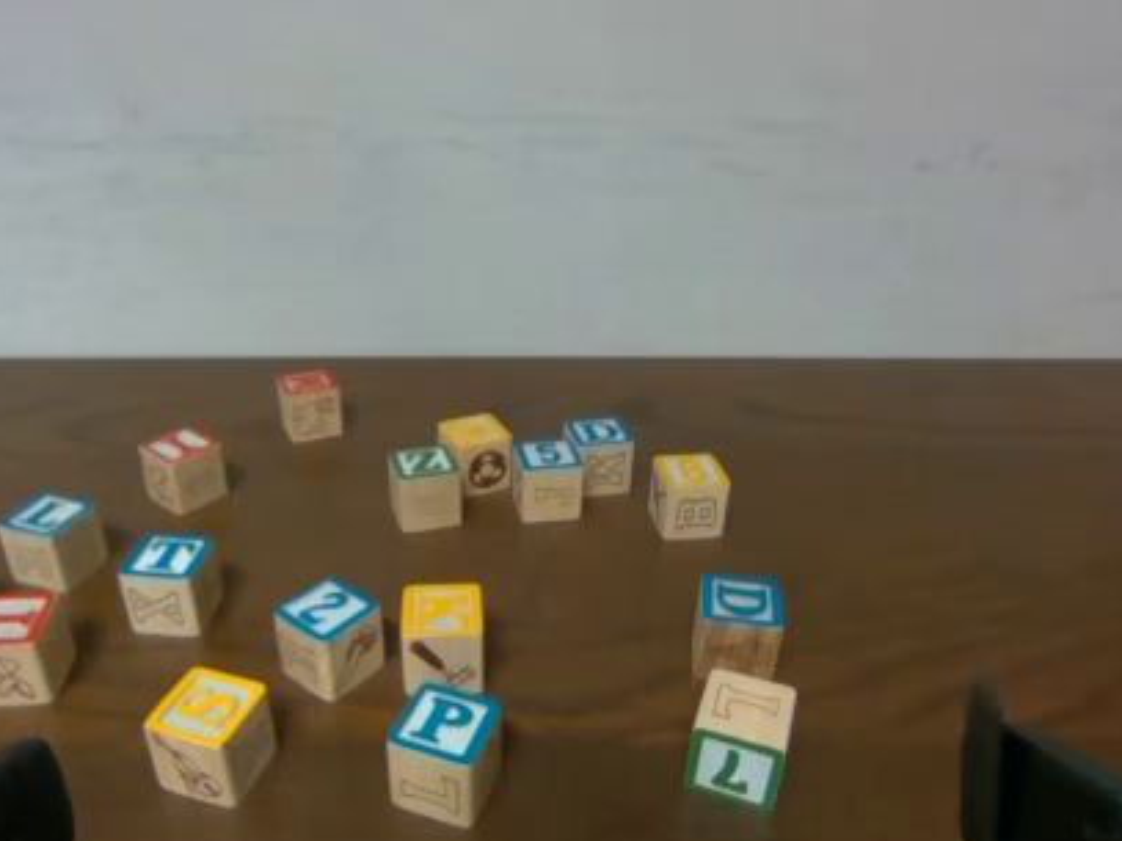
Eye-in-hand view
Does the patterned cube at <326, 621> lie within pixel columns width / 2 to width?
no
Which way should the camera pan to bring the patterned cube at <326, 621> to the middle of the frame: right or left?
left
